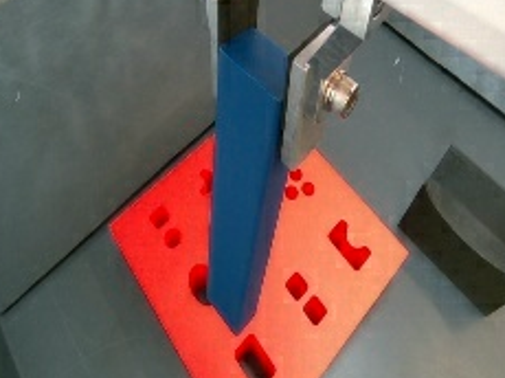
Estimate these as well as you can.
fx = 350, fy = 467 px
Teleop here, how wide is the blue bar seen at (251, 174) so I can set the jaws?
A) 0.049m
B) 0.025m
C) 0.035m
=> C) 0.035m
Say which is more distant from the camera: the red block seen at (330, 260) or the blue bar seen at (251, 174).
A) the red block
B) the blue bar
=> A) the red block
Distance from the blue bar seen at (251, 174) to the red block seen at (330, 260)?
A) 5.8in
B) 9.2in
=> B) 9.2in
